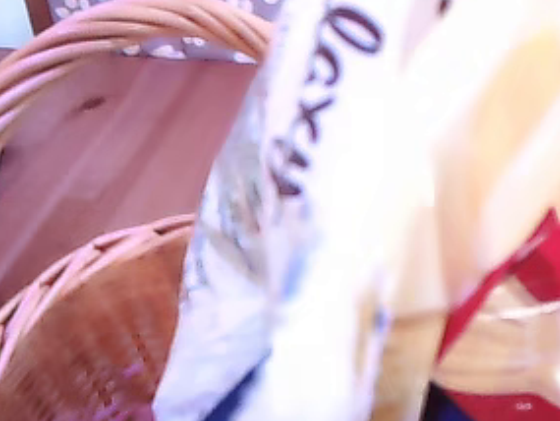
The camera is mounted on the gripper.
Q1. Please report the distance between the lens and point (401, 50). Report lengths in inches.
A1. Looks like 3.6 inches.

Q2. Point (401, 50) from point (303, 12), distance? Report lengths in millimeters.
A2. approx 13 millimeters

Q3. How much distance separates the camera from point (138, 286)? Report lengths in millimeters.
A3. I'd estimate 384 millimeters.

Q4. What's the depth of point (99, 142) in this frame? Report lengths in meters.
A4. Maybe 0.645 meters.

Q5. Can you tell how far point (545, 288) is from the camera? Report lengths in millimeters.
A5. I'd estimate 144 millimeters.

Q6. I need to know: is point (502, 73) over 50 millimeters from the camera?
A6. Yes.

